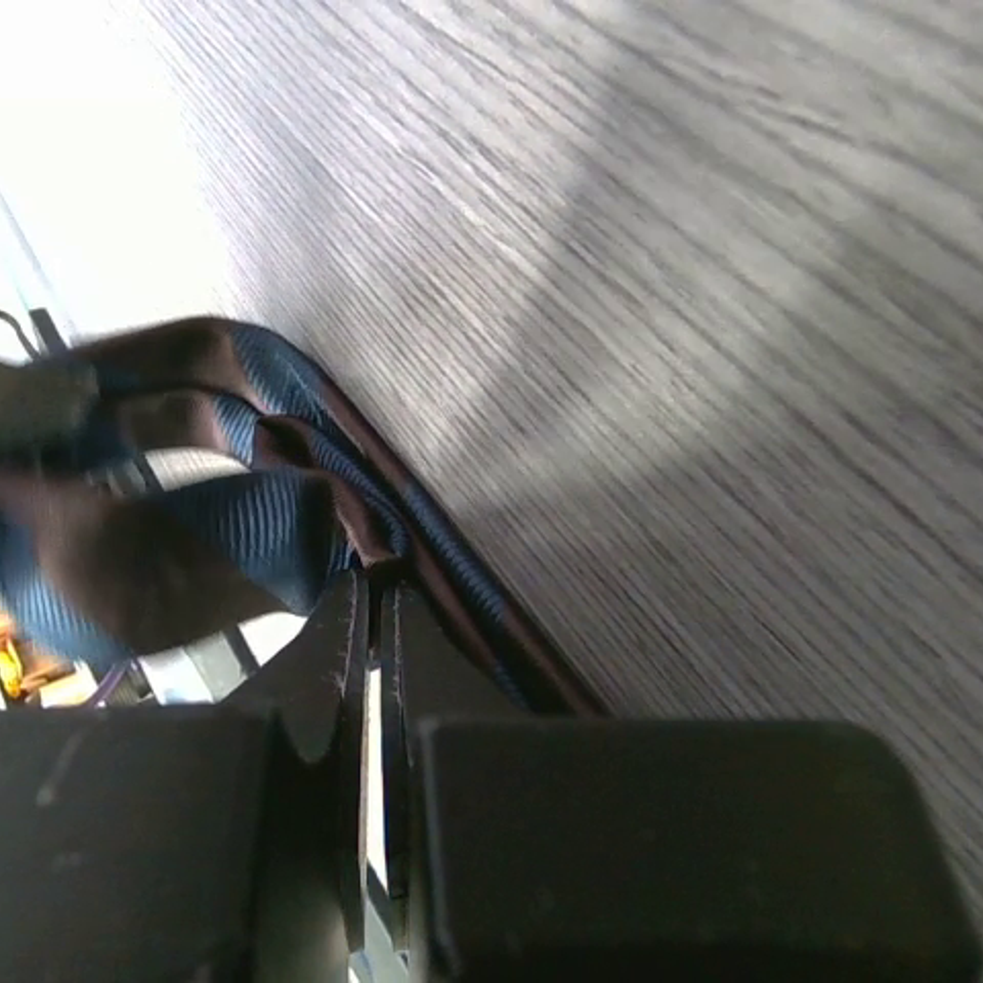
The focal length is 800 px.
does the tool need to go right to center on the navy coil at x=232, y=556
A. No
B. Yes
A.
